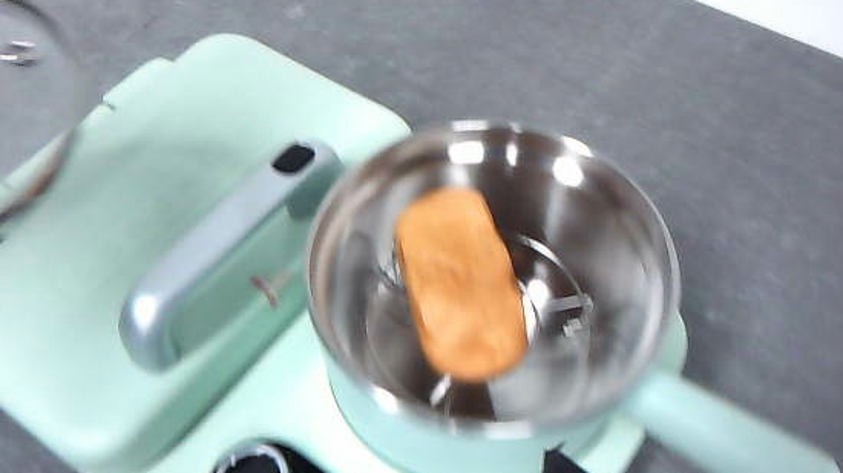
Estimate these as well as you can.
Poking the orange-brown potato so it drifts toward the silver handle: right or left side, as the camera sees it? Answer in JSON.
Answer:
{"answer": "right"}
To hold on to the silver handle for as long as possible while panning, which way should the camera go, left or right? Answer in JSON.
Answer:
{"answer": "left"}
